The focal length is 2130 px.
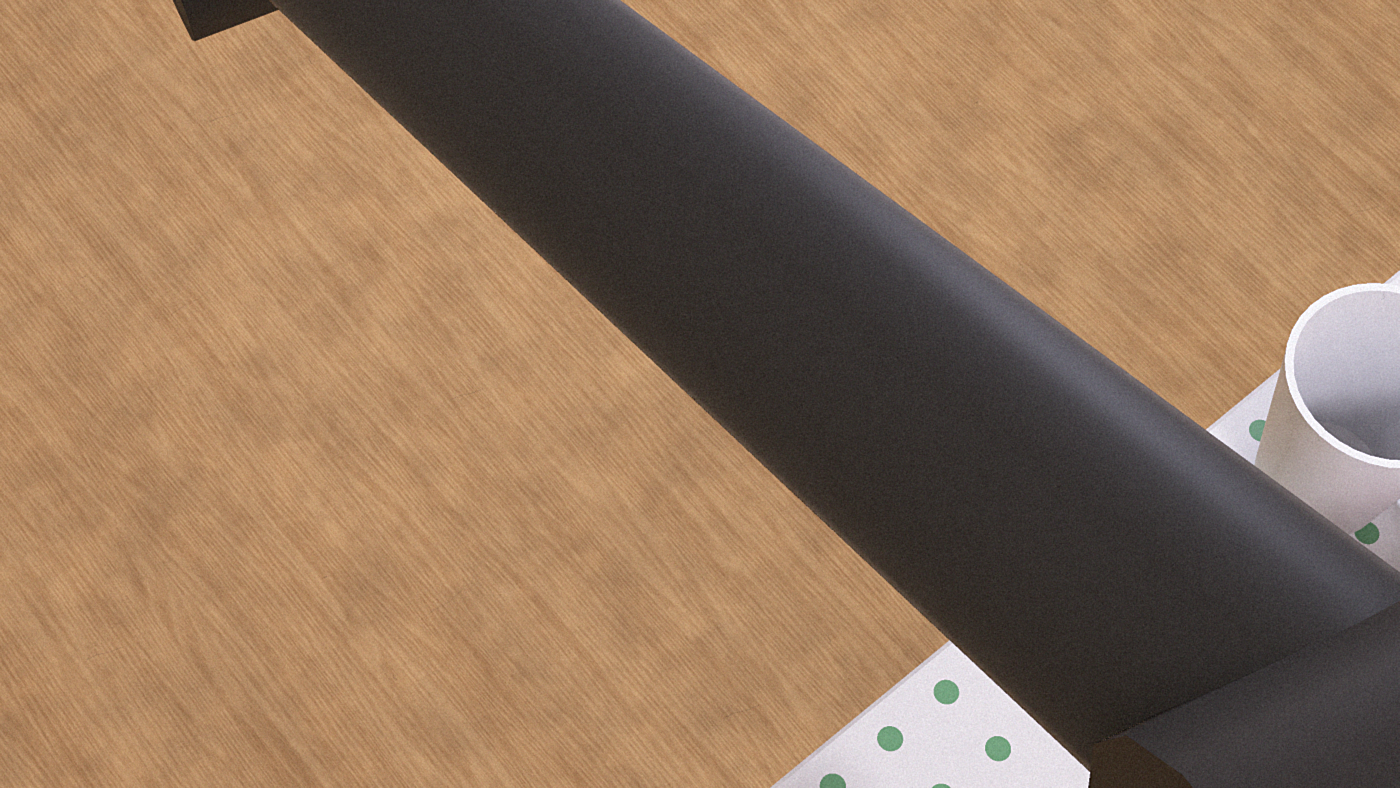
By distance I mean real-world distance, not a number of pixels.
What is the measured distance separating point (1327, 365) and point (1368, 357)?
0.016 m

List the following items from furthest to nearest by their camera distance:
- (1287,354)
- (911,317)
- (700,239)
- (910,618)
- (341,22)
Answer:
(910,618) → (1287,354) → (341,22) → (700,239) → (911,317)

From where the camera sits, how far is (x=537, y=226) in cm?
45.4

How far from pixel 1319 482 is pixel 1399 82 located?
135.1 cm

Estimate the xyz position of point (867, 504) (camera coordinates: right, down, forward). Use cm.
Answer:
(2.9, 1.9, 36.9)

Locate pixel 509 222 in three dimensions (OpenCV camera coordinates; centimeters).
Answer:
(-4.2, -3.8, 47.5)

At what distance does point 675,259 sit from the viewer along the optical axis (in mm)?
412

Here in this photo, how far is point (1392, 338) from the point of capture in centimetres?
82.1

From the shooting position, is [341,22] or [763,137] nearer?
[763,137]

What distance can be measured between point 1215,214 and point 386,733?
0.889m

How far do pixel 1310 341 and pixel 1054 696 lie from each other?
1.686 feet

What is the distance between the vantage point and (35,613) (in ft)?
5.902

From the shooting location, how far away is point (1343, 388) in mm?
855

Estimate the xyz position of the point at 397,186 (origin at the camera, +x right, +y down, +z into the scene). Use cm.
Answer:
(-28.2, -19.3, 198.4)

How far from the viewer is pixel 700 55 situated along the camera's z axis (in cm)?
204.9

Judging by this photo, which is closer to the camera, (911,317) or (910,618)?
(911,317)

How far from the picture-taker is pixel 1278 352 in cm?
191.3

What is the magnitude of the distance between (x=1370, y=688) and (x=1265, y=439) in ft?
1.845

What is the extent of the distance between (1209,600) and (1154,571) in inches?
0.41

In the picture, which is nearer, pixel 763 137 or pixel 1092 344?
pixel 763 137

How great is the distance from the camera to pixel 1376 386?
846 mm

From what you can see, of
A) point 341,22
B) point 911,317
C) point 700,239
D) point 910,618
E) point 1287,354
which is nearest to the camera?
point 911,317

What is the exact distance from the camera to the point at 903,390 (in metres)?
0.367
